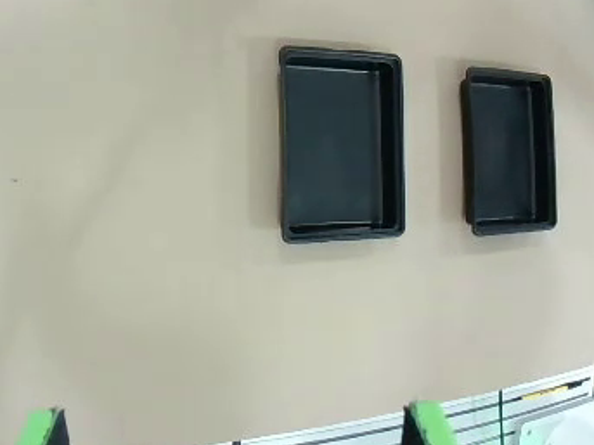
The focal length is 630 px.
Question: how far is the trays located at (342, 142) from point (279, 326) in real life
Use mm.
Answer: 200 mm

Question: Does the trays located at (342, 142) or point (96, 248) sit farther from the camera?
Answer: The trays located at (342, 142)

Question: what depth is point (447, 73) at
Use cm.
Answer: 69.4 cm

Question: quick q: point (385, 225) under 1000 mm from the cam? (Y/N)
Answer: Y

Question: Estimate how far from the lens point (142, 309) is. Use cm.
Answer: 57.5 cm

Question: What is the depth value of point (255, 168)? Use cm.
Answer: 61.0 cm

